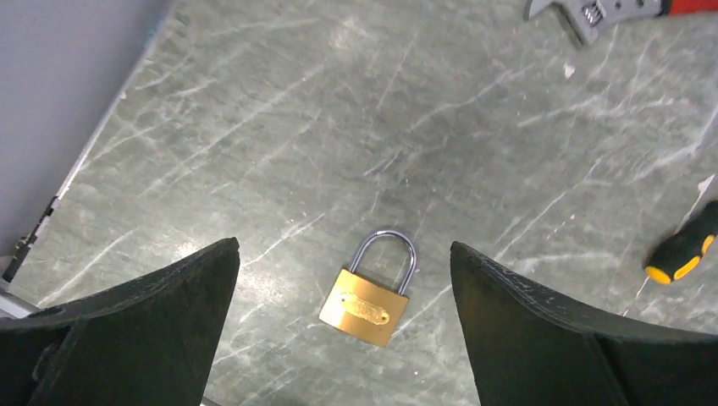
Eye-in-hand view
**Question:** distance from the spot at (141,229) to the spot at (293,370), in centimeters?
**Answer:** Straight-line distance, the spot at (141,229) to the spot at (293,370): 18.6 centimeters.

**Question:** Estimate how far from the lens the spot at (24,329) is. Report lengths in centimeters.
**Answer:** The distance from the camera to the spot at (24,329) comes out to 5.7 centimeters.

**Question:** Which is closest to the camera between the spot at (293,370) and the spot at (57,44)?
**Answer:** In this photo, of the spot at (293,370) and the spot at (57,44), the one closer to the camera is the spot at (57,44).

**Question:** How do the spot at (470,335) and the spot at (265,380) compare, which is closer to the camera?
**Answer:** Measured from the camera, the closer of the spot at (470,335) and the spot at (265,380) is the spot at (470,335).

